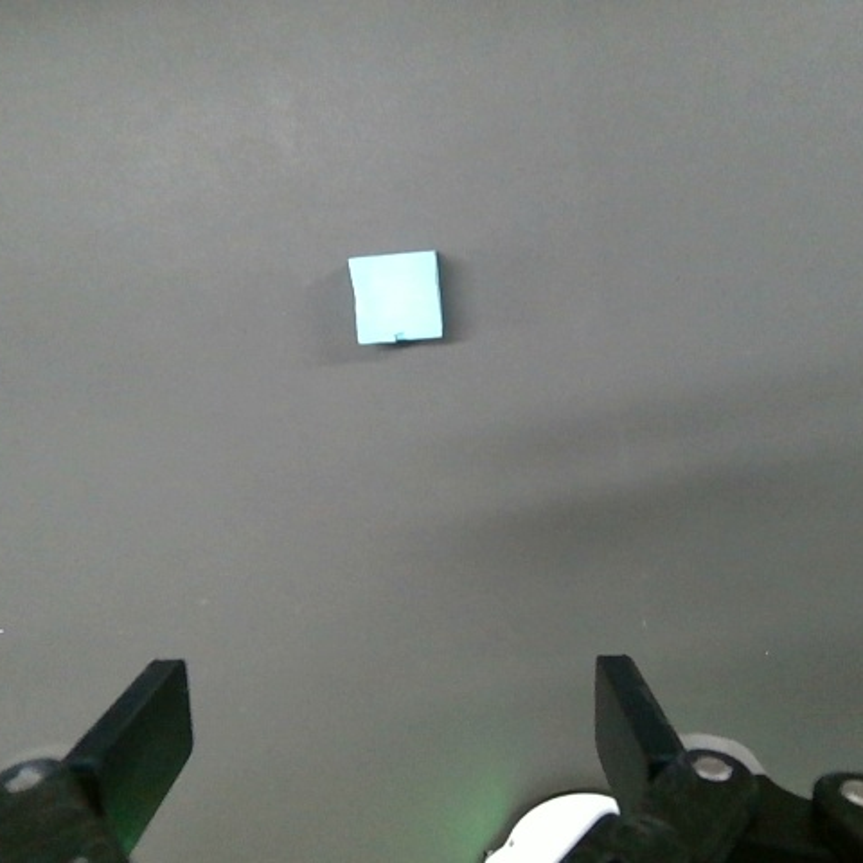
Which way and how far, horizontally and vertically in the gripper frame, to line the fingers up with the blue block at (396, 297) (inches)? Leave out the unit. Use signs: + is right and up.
(-0.8, 5.2)
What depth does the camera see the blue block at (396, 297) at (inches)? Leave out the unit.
19.2
